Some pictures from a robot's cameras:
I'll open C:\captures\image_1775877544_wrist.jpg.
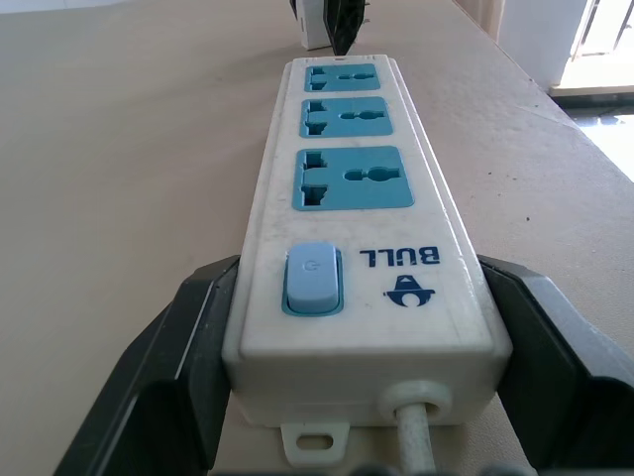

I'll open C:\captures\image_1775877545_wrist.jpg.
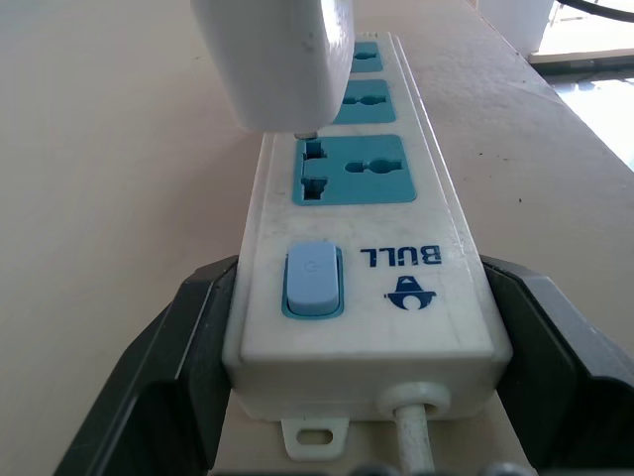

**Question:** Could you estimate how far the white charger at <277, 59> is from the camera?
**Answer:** 70 millimeters

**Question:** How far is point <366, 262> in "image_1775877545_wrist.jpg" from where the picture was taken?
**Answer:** 89 millimeters

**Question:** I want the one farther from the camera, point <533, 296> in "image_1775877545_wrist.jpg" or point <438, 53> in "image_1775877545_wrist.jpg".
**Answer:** point <438, 53> in "image_1775877545_wrist.jpg"

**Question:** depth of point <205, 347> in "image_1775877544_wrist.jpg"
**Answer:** 68 millimeters

